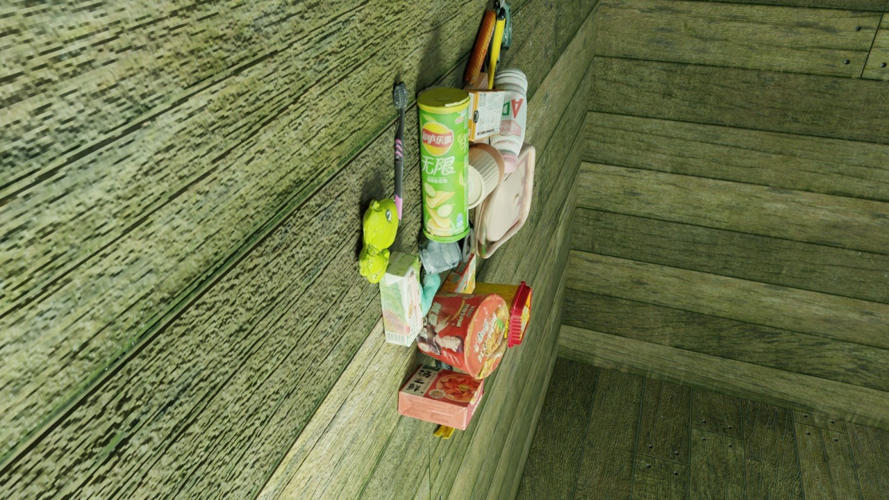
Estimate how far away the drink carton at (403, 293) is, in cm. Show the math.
Edges: (398, 251), (403, 345)
True size across the line of sight ~ 12.8 cm
Apparent size = sqrt((403 - 398)**2 + (345 - 251)**2) = 94 px
Focal length ~ 640 px
Distance = focal length * true size / apparent size = 640 * 12.8 / 94 = 87.1 cm
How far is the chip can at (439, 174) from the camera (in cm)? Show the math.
Edges: (442, 87), (442, 242)
True size across the line of sight ~ 22.0 cm
Apparent size = 242 - 87 = 155 px
Distance = focal length * true size / apparent size = 640 * 22.0 / 155 = 90.8 cm
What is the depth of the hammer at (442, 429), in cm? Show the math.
Edges: (444, 363), (443, 438)
True size across the line of sight ~ 14.3 cm
Apparent size = sqrt((444 - 443)**2 + (438 - 363)**2) = 75 px
Distance = focal length * true size / apparent size = 640 * 14.3 / 75 = 122.0 cm
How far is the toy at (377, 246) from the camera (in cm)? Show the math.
Edges: (387, 198), (368, 281)
True size across the line of sight ~ 10.2 cm
Apparent size = sqrt((387 - 368)**2 + (281 - 198)**2) = 85 px
Distance = focal length * true size / apparent size = 640 * 10.2 / 85 = 76.8 cm
